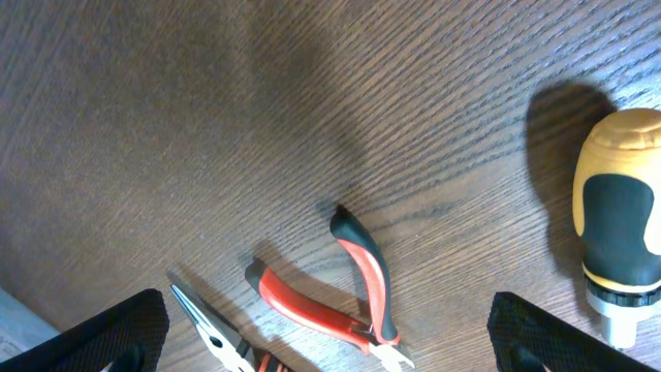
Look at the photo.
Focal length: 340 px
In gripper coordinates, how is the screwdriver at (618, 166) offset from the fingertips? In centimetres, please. right: 9.1, up: 3.3, forward: 2.6
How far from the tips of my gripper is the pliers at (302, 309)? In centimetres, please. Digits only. 9.7
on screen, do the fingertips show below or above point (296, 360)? above
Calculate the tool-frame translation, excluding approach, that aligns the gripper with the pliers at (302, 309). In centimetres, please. left: 1.4, down: 6.8
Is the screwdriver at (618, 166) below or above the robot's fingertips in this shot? above
